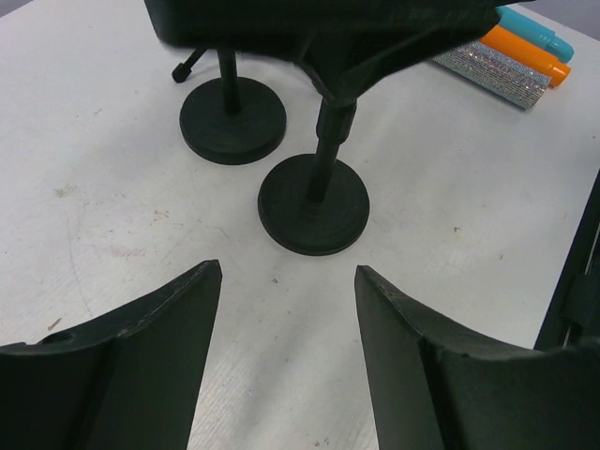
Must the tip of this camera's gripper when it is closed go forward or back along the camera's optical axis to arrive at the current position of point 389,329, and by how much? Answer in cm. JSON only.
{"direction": "back", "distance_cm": 5.7}

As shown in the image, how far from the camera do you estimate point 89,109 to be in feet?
1.32

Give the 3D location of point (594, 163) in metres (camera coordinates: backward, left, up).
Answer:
(-0.427, -0.348, 0.077)

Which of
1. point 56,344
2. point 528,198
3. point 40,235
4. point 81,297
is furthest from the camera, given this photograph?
point 528,198

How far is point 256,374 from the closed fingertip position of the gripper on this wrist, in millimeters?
182

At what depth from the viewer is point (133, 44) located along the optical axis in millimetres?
452

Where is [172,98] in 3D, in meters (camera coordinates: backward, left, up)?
(-0.419, 0.143, 0.149)

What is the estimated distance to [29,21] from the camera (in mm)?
453

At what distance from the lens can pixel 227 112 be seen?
0.39 metres

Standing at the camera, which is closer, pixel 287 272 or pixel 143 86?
pixel 287 272

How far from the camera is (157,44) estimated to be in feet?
1.49

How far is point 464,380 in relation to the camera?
5.0 centimetres

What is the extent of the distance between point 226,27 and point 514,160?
43.3 centimetres

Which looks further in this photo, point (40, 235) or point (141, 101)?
point (141, 101)

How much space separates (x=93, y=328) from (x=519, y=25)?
0.60m

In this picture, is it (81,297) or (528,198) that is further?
(528,198)

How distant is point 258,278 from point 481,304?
208 mm

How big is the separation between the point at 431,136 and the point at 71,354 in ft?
1.42

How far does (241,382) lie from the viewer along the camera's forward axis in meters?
0.29

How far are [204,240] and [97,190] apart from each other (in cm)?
12.0

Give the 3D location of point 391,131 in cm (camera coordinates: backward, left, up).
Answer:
(-42.3, -10.7, 11.2)

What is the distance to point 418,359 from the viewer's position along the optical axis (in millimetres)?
69

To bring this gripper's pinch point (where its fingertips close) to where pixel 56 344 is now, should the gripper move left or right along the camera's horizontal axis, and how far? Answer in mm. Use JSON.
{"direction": "left", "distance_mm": 40}

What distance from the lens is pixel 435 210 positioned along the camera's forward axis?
1.249ft

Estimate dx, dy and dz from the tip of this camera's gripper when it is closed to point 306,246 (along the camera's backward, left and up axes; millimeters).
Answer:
(-192, -12, 1)

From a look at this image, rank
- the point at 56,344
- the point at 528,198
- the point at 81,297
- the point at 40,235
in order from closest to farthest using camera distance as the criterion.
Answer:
the point at 56,344 < the point at 81,297 < the point at 40,235 < the point at 528,198

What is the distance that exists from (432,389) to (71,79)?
1.633ft
